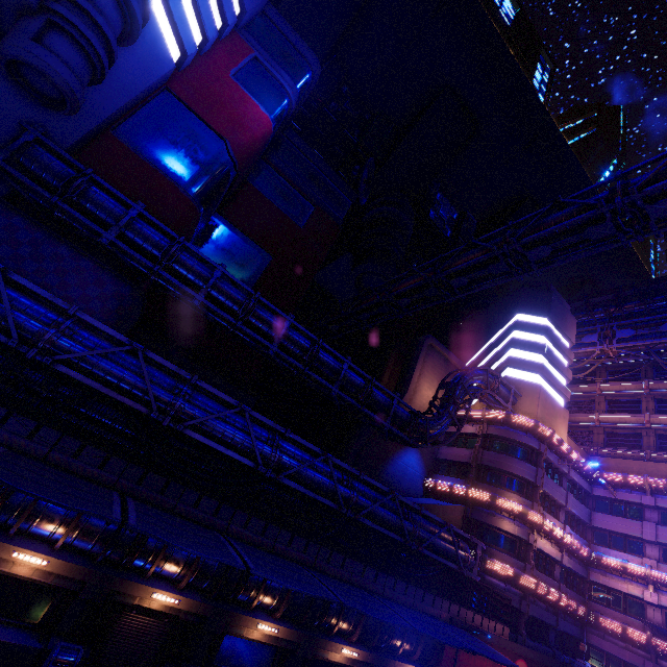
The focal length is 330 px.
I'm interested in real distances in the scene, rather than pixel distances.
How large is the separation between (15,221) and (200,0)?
60.7 ft

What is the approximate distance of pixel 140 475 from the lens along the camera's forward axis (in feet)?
44.8

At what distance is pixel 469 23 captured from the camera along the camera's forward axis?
49.6 m

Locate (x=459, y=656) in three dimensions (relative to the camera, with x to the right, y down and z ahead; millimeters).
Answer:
(7808, 20054, 20734)

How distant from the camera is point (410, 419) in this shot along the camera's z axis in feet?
83.0

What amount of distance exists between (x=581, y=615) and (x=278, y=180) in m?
49.1

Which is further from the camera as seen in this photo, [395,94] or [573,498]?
[395,94]

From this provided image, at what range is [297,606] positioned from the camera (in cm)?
1631

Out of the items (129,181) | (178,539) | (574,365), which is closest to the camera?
(178,539)

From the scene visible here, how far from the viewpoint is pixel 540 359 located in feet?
119

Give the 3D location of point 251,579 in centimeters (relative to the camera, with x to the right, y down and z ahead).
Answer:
(-378, 1140, 1542)

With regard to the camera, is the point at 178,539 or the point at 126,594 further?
the point at 126,594

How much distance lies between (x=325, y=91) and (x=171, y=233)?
161 feet

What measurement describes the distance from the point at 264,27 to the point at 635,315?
53.3 m

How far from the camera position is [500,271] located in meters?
19.8

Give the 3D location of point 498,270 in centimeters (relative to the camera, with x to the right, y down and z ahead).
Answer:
(978, -373, 1975)

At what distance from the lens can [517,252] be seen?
60.4 feet

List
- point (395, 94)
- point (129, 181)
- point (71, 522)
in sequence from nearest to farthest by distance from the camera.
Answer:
1. point (71, 522)
2. point (129, 181)
3. point (395, 94)

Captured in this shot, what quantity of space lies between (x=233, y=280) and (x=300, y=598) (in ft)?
55.7

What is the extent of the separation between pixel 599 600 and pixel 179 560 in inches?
1469

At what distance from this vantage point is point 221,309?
2069 centimetres

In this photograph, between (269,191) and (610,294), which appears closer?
(269,191)

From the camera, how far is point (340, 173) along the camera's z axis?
188 feet
